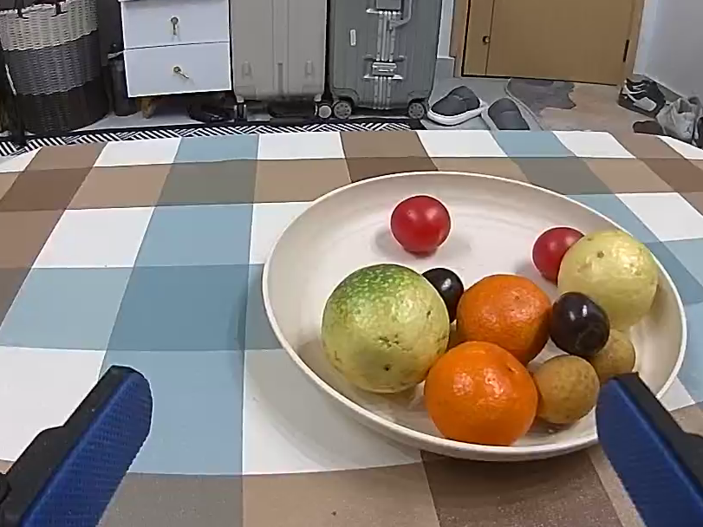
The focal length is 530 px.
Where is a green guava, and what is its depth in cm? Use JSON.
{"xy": [382, 327], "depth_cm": 20.0}
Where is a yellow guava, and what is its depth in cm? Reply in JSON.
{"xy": [609, 276], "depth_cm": 23.8}
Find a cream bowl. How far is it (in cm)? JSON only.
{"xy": [351, 217], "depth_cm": 32.4}
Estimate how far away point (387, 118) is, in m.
1.933
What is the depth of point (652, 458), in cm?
7.8
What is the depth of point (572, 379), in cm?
20.1
